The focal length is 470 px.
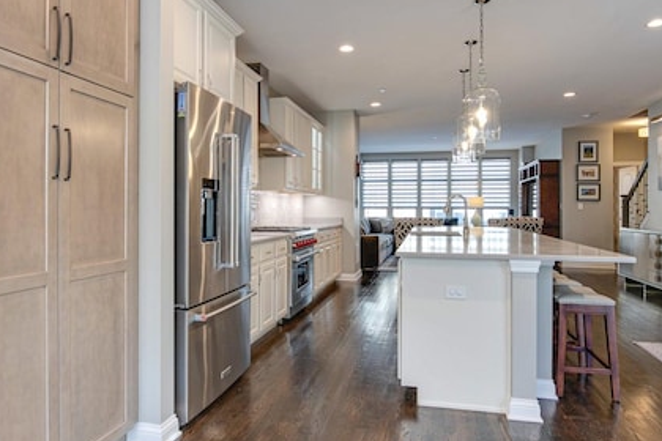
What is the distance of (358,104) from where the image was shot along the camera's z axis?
696 centimetres

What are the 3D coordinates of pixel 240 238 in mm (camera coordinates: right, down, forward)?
(-593, 113, 3026)

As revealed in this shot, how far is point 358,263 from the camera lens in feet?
25.4

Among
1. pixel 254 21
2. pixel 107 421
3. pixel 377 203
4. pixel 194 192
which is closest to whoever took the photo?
pixel 107 421

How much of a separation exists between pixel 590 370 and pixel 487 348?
25.7 inches

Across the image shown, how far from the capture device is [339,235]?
7.21 m

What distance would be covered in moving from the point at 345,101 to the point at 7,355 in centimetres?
573

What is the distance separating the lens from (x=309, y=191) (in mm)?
6514

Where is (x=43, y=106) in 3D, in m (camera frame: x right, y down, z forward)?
(-1.07, -0.42, 1.67)

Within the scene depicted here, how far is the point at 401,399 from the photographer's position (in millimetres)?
2929

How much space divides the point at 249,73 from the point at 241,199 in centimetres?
179

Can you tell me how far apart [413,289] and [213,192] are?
1.31m

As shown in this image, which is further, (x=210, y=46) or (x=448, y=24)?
(x=448, y=24)

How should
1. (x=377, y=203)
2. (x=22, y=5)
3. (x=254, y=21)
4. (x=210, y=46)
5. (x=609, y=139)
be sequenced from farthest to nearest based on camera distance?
(x=377, y=203), (x=609, y=139), (x=254, y=21), (x=210, y=46), (x=22, y=5)

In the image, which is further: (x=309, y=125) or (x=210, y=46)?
(x=309, y=125)

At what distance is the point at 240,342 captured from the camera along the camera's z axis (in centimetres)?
310

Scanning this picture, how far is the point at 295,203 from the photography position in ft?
23.0

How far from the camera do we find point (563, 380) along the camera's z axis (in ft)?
9.93

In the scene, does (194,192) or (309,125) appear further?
(309,125)

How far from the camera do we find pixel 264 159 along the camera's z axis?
568 cm

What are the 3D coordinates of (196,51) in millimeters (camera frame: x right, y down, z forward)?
(-847, -1062, 2836)

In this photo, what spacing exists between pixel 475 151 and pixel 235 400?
10.9ft

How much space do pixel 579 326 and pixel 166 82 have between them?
9.70 ft
